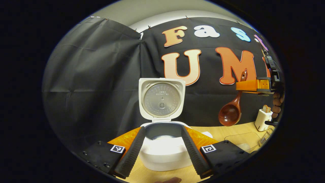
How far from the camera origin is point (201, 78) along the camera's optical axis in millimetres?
504

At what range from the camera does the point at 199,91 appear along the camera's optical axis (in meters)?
0.527

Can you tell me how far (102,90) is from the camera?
0.504 m

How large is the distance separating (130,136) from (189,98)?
0.538m

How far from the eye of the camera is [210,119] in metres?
0.528

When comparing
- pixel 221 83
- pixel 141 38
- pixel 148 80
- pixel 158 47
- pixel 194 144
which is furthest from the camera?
pixel 141 38

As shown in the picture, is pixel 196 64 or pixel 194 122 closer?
pixel 196 64

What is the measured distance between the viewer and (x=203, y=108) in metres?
0.538

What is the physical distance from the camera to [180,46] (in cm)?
57.8

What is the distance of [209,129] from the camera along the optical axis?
1.666 feet

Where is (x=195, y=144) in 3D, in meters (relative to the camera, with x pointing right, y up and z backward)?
(0.042, -0.074, -0.076)

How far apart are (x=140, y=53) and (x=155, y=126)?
0.914 m

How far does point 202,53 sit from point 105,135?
3.411ft

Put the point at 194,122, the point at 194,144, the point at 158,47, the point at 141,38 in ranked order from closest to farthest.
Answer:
the point at 194,144, the point at 194,122, the point at 158,47, the point at 141,38

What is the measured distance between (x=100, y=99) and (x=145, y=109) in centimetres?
38.8

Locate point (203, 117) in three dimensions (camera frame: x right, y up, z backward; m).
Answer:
(0.320, -0.221, -0.556)

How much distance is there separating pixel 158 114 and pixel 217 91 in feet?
1.376

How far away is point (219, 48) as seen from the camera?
391mm

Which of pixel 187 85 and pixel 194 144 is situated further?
pixel 187 85

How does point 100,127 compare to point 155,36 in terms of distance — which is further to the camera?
point 155,36

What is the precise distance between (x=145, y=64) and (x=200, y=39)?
0.637 m

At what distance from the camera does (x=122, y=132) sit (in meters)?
0.571

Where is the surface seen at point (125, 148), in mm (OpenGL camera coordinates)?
(-42, -73, -65)
